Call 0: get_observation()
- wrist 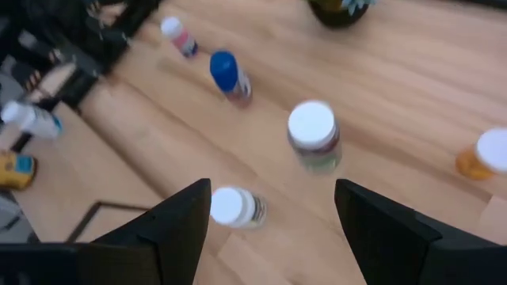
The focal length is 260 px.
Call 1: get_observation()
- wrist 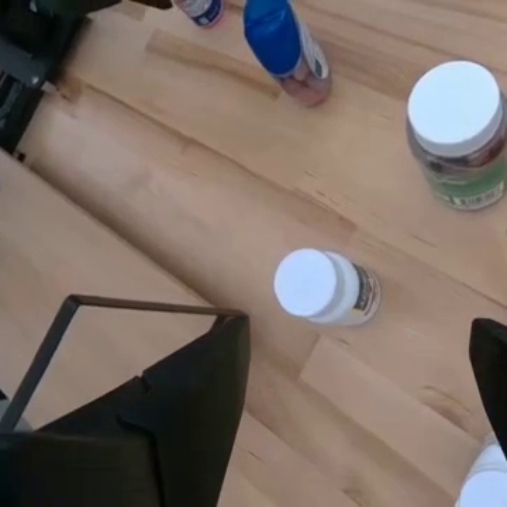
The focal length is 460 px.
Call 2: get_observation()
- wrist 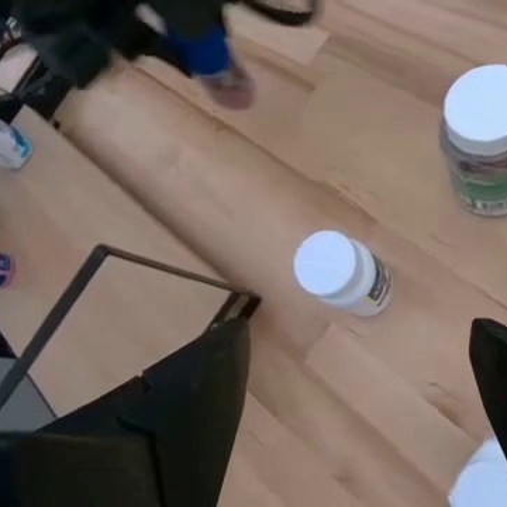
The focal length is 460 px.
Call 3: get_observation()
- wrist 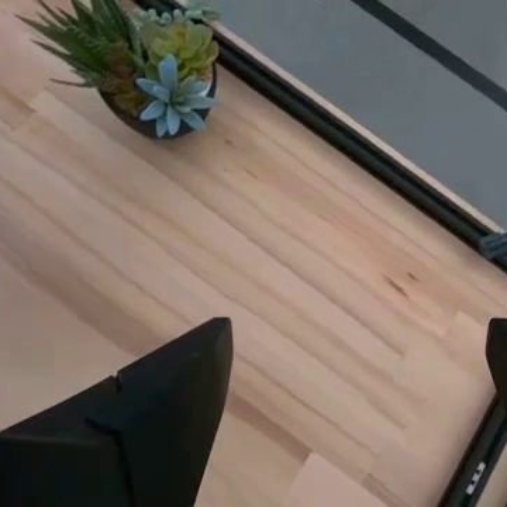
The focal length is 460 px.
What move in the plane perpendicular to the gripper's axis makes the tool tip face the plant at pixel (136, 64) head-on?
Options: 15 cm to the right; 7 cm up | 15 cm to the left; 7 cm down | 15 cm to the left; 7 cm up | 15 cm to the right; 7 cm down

15 cm to the left; 7 cm up

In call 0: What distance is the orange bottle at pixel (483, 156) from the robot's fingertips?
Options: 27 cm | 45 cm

27 cm

